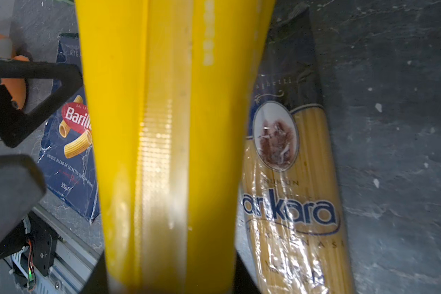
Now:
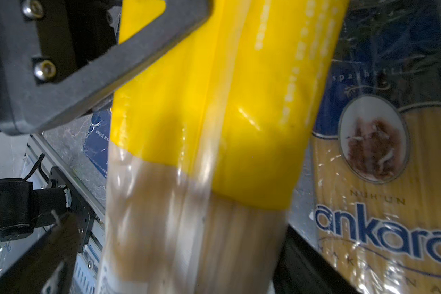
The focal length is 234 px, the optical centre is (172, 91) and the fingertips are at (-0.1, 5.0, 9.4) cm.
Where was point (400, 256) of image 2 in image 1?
[298, 224]
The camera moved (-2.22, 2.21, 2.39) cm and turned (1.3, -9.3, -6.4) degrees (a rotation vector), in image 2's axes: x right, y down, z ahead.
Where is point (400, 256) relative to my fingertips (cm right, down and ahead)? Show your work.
Match in image 1: (298, 224)
Lens distortion: small
With the camera's turn undone = (298, 224) rotated by (-1.3, 9.3, 6.4) degrees = (336, 263)
Parallax in x = 336 - 400 = -64 px
Pixels from centre = 336 - 172 = 164 px
Depth = (focal length × move right - pixels from centre × move ahead) / parallax = (234 × (-2.22) - 164 × 2.39) / (-64) = (-519.48 - 391.96) / (-64) = -911.44 / (-64) = 14.2 cm
Right of the camera ≈ 13.9 cm
Down from the camera ≈ 9.4 cm
Offset = (right, down, depth) - fingertips = (13.9, 9.4, 14.2) - (-0.1, 5.0, 9.4) = (14.0, 4.4, 4.8) cm
Between the fingers? no
